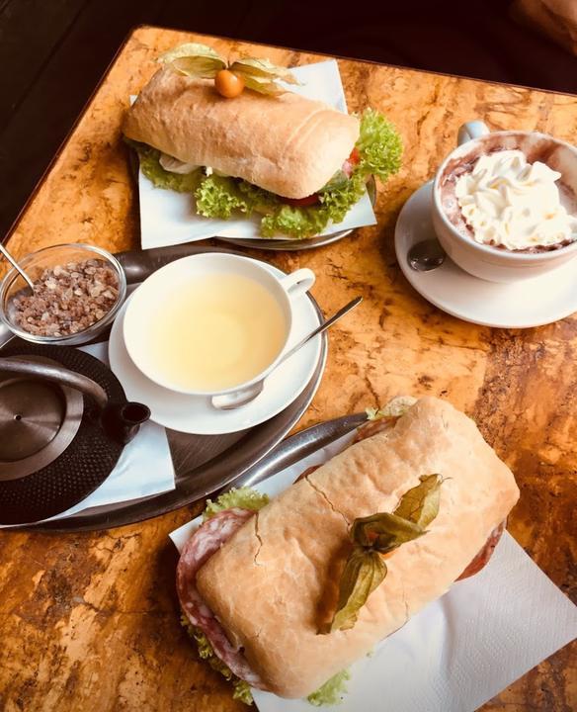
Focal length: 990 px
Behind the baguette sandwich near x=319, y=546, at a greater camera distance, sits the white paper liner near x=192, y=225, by 0.179 metres.
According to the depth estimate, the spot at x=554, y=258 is 0.651 metres from the camera.
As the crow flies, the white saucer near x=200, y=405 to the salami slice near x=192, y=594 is 0.128 metres.
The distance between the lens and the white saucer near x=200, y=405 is 0.664 metres.
